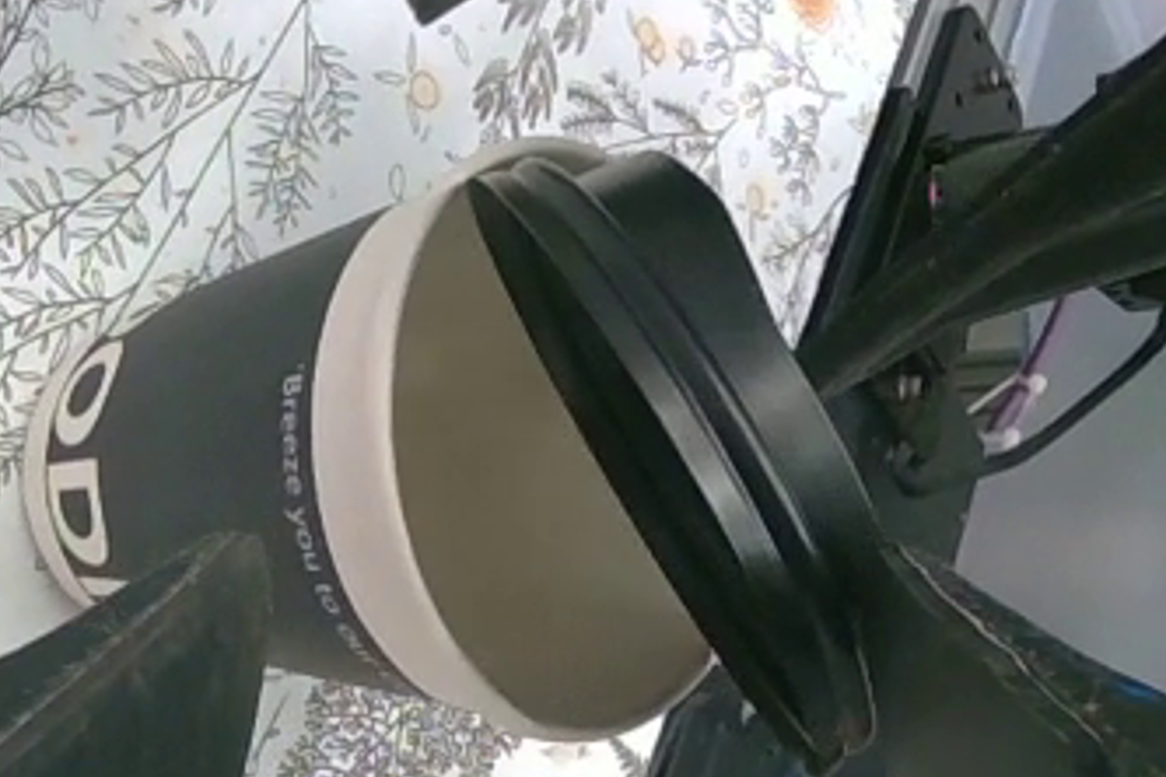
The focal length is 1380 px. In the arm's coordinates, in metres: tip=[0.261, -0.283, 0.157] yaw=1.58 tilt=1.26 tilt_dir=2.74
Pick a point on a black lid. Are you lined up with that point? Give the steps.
Black lid: pixel (681, 379)
Where the gripper would land if lowered straight down: (406, 581)
Offset right in the image ≈ -0.001 m
Offset up in the image ≈ 0.020 m
Image right, in the arm's axes = (cos(yaw), sin(yaw)) = (cos(1.58), sin(1.58)) = (-0.009, 1.000)
Image up, in the arm's axes = (-sin(yaw), cos(yaw)) = (-1.000, -0.009)
Move = offset right × image right + offset up × image up = -0.001 × (-0.009, 1.000) + 0.020 × (-1.000, -0.009) = (-0.020, -0.001) m
New position = tip + move = (0.261, -0.283) + (-0.020, -0.001) = (0.241, -0.284) m
Distance to move = √((-0.020)² + (-0.001)²) = 0.02002 m
Lined up (within 0.02 m)? 0.02002 ≥ 0.02, so no
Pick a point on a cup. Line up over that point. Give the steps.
Cup: pixel (344, 397)
Where the gripper would land if lowered straight down: (406, 581)
Offset right in the image ≈ -0.005 m
Offset up in the image ≈ 0.023 m
Image right, in the arm's axes = (cos(yaw), sin(yaw)) = (cos(1.58), sin(1.58)) = (-0.009, 1.000)
Image up, in the arm's axes = (-sin(yaw), cos(yaw)) = (-1.000, -0.009)
Move = offset right × image right + offset up × image up = -0.005 × (-0.009, 1.000) + 0.023 × (-1.000, -0.009) = (-0.023, -0.005) m
New position = tip + move = (0.261, -0.283) + (-0.023, -0.005) = (0.238, -0.288) m
Distance to move = √((-0.023)² + (-0.005)²) = 0.024 m
Lined up already (within 0.02 m)? 0.024 ≥ 0.02, so no
